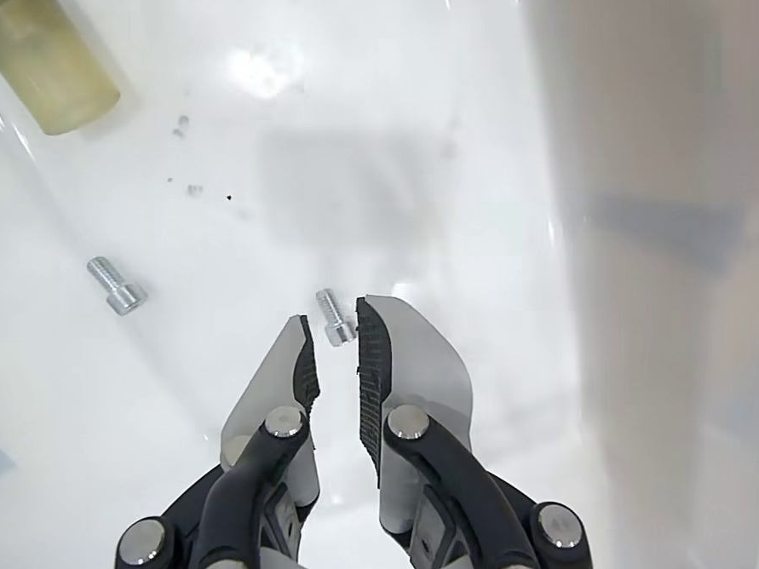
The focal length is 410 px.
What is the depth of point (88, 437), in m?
0.183
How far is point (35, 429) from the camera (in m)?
0.179
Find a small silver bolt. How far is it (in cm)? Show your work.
Location: (335, 319)
Edge pixels: (320, 290), (346, 342)
Size in pixels = sqrt((346 - 320)**2 + (342 - 290)**2) = 58 px
Actual size ~ 2.5 cm
Distance from the camera = focal length * actual size / size in pixels = 410 * 2.5 / 58 = 17.7 cm
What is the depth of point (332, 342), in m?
0.175
